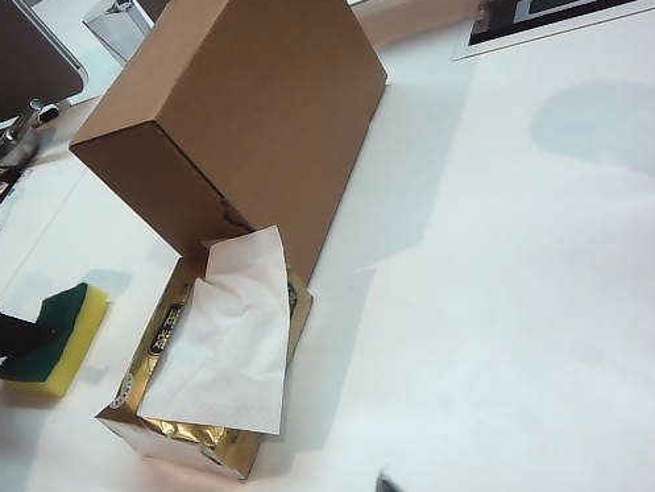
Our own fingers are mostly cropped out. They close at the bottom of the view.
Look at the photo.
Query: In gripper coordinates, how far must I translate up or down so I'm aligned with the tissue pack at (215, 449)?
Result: Down: 0.188 meters.
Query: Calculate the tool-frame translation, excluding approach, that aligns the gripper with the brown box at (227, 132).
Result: Left: 0.008 meters / down: 0.051 meters.
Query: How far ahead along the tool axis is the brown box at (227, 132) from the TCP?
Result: 0.299 meters.
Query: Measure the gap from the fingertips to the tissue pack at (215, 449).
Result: 0.252 meters.
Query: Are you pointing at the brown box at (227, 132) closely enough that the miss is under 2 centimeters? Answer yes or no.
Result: No.
